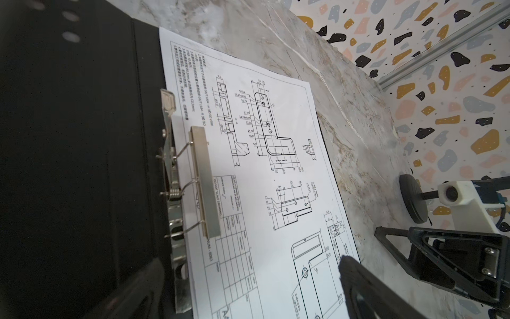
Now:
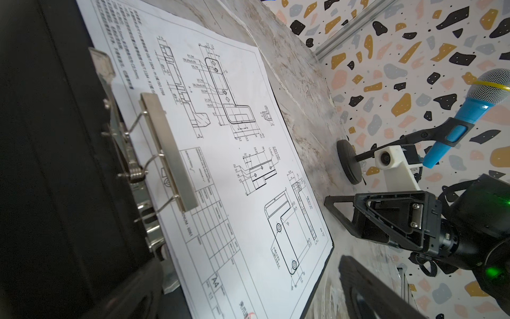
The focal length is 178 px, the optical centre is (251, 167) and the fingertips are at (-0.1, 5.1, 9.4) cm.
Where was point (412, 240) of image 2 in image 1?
[483, 289]
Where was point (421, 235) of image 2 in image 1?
[496, 286]
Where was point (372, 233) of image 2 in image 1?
[434, 276]
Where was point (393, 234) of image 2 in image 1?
[459, 279]
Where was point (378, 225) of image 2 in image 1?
[439, 266]
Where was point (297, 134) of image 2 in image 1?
[360, 168]
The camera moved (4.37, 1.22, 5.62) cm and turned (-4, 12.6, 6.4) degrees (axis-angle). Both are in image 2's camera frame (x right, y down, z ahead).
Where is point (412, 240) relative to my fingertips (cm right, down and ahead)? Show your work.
In image 1: (483, 289)
Lens distortion: small
Without the rotation = (483, 289) rotated by (4, -12.6, -6.4) degrees = (403, 231)
Parallax in x = 403 - 412 = -9 px, too small to triangulate
Estimated depth ≈ 20.7 cm
Right of the camera ≈ 18.8 cm
Down from the camera ≈ 7.9 cm
Offset = (right, down, depth) - fingertips = (18.8, 7.9, 20.7) - (-0.1, 5.1, 9.4) = (18.9, 2.8, 11.3) cm
Between the fingers? no
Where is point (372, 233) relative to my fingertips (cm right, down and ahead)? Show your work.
In image 1: (434, 276)
Lens distortion: small
Without the rotation = (434, 276) rotated by (4, -12.6, -6.4) degrees = (371, 228)
Parallax in y = 228 - 233 = -5 px, too small to triangulate
Estimated depth ≈ 27.5 cm
Right of the camera ≈ 18.7 cm
Down from the camera ≈ 9.4 cm
Offset = (right, down, depth) - fingertips = (18.7, 9.4, 27.5) - (-0.1, 5.1, 9.4) = (18.8, 4.3, 18.1) cm
Between the fingers? no
